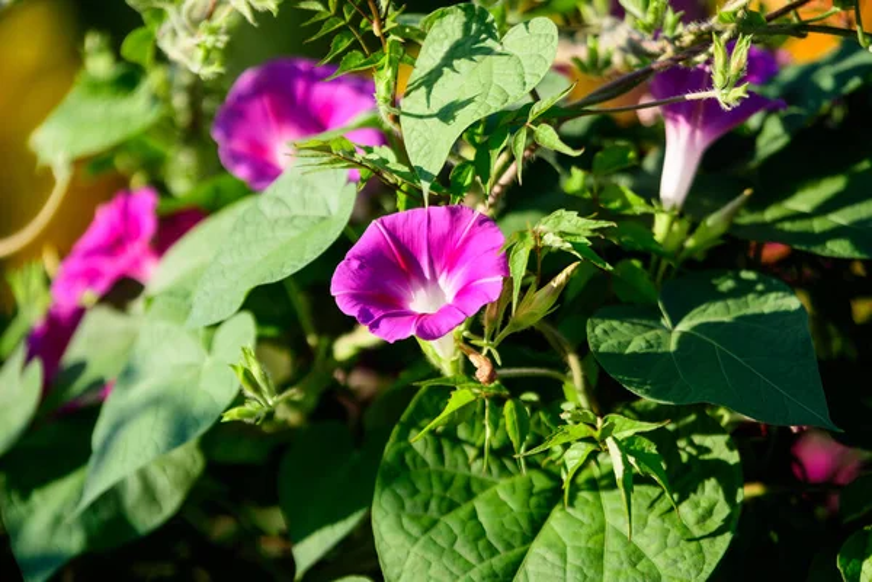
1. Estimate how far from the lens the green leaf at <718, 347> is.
438 mm
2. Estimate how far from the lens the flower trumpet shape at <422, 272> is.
441 mm
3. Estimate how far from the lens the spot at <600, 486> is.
450 mm
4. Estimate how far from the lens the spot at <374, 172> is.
428 mm
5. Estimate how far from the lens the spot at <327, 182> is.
486 mm
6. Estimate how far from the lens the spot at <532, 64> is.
411 mm
